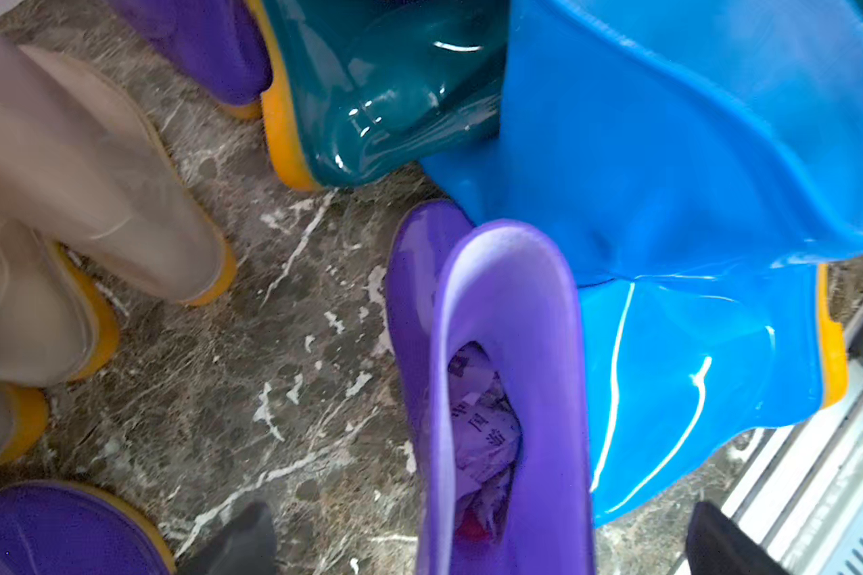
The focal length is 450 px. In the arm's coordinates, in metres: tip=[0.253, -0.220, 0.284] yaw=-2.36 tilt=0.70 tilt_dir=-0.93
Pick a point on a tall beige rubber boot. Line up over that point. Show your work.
Tall beige rubber boot: pixel (84, 169)
Spot straight below the gripper: (440, 418)
Offset right in the image ≈ -0.160 m
Offset up in the image ≈ 0.113 m
Image right, in the arm's axes = (cos(yaw), sin(yaw)) = (cos(-2.36), sin(-2.36)) = (-0.710, -0.704)
Image up, in the arm's axes = (-sin(yaw), cos(yaw)) = (0.704, -0.710)
Move = offset right · image right + offset up · image up = -0.160 · (-0.710, -0.704) + 0.113 · (0.704, -0.710) = (0.193, 0.032) m
Goal = tip + move = (0.253, -0.220) + (0.193, 0.032) = (0.446, -0.188) m
Length of the move = √(0.193² + 0.032²) = 0.196 m
Lined up to begin with (within 0.02 m)? 0.196 ≥ 0.02, so no
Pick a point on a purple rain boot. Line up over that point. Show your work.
Purple rain boot: pixel (62, 561)
Spot straight below the gripper: (440, 418)
Offset right in the image ≈ -0.232 m
Offset up in the image ≈ -0.073 m
Image right, in the arm's axes = (cos(yaw), sin(yaw)) = (cos(-2.36), sin(-2.36)) = (-0.710, -0.704)
Image up, in the arm's axes = (-sin(yaw), cos(yaw)) = (0.704, -0.710)
Move = offset right · image right + offset up · image up = -0.232 · (-0.710, -0.704) + (-0.073) · (0.704, -0.710) = (0.113, 0.215) m
Goal = tip + move = (0.253, -0.220) + (0.113, 0.215) = (0.366, -0.005) m
Length of the move = √(0.113² + 0.215²) = 0.243 m
Lined up to begin with (within 0.02 m)? 0.243 ≥ 0.02, so no
